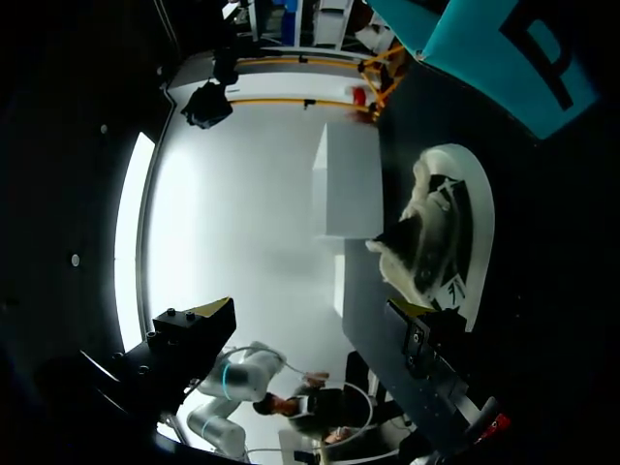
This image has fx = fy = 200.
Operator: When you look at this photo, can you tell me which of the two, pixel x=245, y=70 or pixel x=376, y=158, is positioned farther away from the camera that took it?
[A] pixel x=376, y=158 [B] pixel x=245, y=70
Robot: [B]
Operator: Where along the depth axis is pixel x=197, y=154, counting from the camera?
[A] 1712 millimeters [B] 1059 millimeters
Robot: [A]
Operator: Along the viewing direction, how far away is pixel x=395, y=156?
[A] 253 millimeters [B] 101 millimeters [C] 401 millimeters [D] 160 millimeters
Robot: [C]
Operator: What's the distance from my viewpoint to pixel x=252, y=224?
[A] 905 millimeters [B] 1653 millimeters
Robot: [B]
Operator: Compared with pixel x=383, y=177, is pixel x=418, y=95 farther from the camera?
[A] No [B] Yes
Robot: [A]
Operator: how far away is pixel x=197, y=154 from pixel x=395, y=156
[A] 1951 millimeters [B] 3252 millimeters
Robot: [A]
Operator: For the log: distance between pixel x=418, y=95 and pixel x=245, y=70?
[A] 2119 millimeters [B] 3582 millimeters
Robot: [A]
